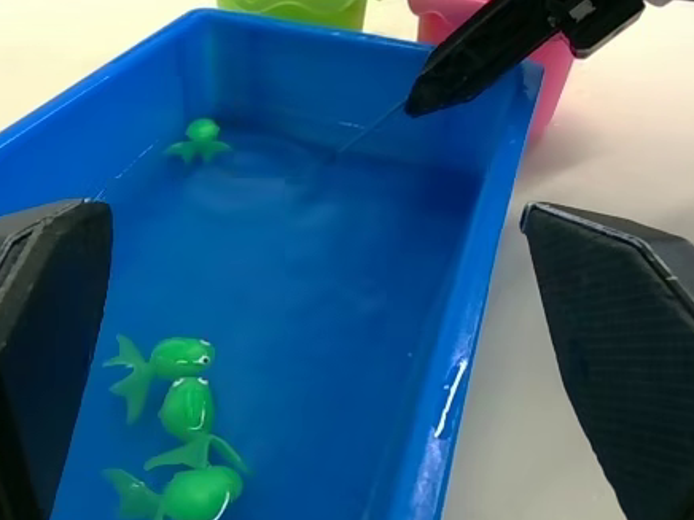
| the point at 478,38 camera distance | 27 cm |
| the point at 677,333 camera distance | 7 cm |
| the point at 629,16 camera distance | 27 cm |
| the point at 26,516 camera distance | 7 cm |
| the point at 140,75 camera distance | 32 cm |
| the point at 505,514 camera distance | 20 cm |
